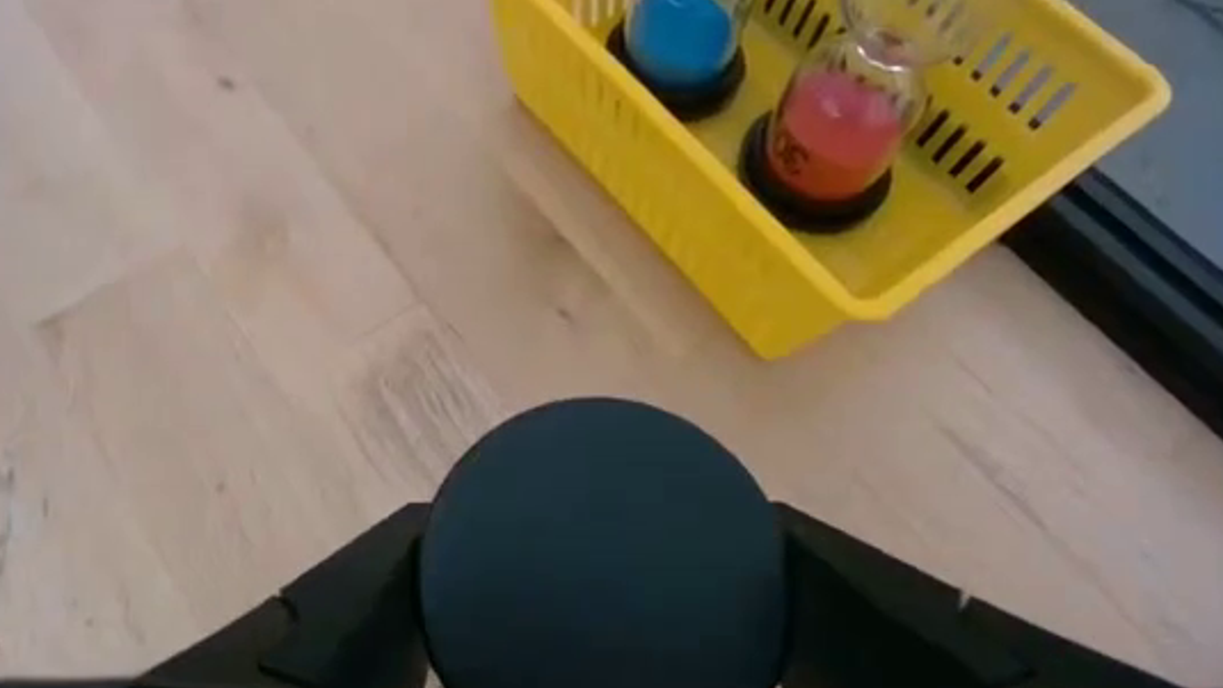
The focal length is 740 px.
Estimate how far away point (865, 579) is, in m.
0.079
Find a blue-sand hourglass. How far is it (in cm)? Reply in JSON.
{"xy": [677, 40], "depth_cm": 22.3}
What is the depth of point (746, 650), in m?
0.086
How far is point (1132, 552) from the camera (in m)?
0.192
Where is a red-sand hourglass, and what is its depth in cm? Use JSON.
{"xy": [819, 149], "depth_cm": 20.2}
